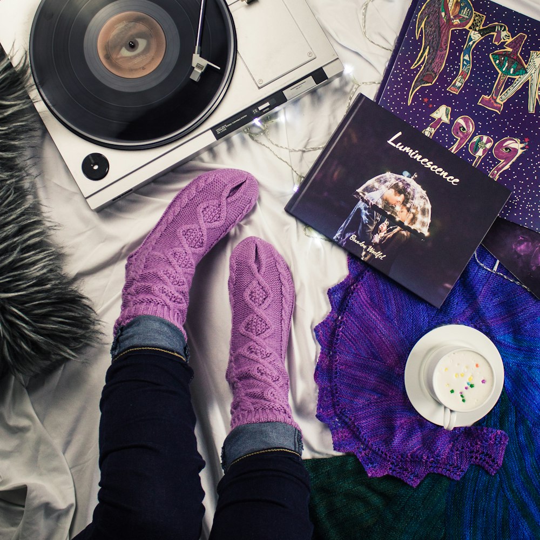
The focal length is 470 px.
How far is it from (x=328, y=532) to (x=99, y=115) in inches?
29.9

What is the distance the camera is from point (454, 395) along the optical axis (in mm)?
700

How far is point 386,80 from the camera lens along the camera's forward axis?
0.83 meters

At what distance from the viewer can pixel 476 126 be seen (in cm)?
81

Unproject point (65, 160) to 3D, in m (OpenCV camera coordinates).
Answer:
(-0.33, -0.18, 0.75)

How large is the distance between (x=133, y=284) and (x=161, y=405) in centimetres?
22

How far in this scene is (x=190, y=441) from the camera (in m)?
0.70

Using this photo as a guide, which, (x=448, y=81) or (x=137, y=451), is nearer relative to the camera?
(x=137, y=451)

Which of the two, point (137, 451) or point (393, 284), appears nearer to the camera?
point (137, 451)

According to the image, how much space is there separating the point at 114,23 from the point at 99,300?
457 mm

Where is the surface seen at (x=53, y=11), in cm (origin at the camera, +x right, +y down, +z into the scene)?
(-34, -40, 73)

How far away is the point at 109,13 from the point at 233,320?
54 centimetres

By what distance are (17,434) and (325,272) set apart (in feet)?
1.93

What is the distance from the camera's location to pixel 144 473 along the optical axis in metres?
0.65

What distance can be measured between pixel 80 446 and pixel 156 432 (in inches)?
8.3

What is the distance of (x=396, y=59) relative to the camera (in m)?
0.83

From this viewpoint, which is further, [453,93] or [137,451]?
[453,93]

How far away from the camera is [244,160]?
34.1 inches

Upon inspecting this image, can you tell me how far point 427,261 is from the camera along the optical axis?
80 centimetres

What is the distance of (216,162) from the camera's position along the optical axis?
867mm

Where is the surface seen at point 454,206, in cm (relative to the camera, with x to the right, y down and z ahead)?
(31, -11, 80)
